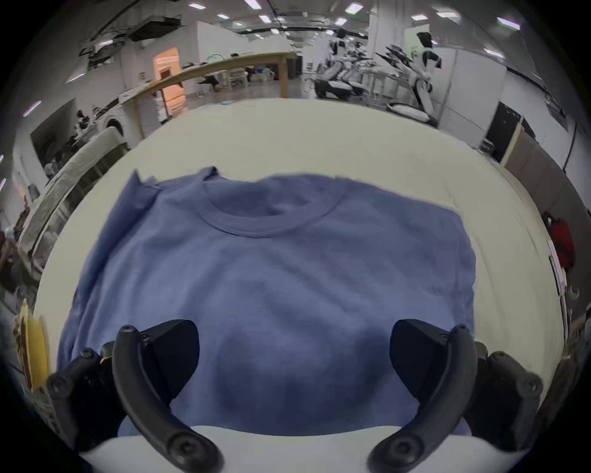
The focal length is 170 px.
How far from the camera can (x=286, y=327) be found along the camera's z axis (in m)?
0.103

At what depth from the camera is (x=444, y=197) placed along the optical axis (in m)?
0.191

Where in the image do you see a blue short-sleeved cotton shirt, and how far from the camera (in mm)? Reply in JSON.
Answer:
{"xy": [288, 272], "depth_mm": 123}

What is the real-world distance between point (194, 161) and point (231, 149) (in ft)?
0.208

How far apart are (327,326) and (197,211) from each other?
15.1 centimetres

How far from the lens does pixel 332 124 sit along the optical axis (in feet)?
1.066

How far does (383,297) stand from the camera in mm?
112

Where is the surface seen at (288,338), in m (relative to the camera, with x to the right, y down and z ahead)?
(-0.005, 0.064, 0.099)

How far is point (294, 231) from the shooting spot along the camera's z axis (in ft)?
0.466

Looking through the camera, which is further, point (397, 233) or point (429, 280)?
point (397, 233)

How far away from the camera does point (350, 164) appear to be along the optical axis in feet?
0.724

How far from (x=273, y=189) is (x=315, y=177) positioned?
4.6 centimetres

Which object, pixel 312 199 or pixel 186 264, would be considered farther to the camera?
pixel 312 199

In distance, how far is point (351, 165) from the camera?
220mm

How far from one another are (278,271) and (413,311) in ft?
0.351

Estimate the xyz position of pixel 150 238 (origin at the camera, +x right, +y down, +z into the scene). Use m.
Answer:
(-0.142, 0.001, 0.133)

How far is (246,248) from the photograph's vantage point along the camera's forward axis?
5.30 inches
